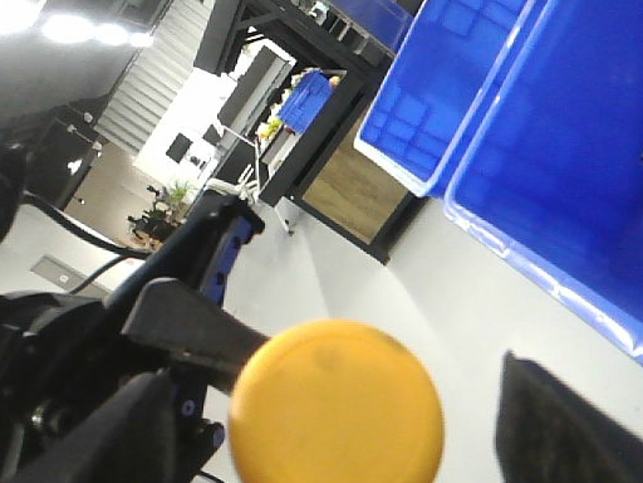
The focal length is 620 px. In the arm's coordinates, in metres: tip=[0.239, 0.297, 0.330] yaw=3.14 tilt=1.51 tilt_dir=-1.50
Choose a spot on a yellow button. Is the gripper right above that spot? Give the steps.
Yellow button: at (335, 423)
Where the gripper would land: (338, 412)
Gap right in the image ~ 0.005 m
Gap up in the image ~ -0.010 m
Image right, in the arm's axes = (cos(yaw), sin(yaw)) = (cos(3.14), sin(3.14)) = (-1.000, 0.002)
Image up, in the arm's axes = (-sin(yaw), cos(yaw)) = (-0.002, -1.000)
Move = gap right * image right + gap up * image up = 0.005 * (-1.000, 0.002) + (-0.010) * (-0.002, -1.000) = (-0.005, 0.010) m
New position = tip + move = (0.239, 0.297) + (-0.005, 0.010) = (0.234, 0.307) m
Distance to move = sqrt((-0.005)**2 + 0.010**2) = 0.011 m
Lined up (within 0.02 m)? 0.011 < 0.02, so yes
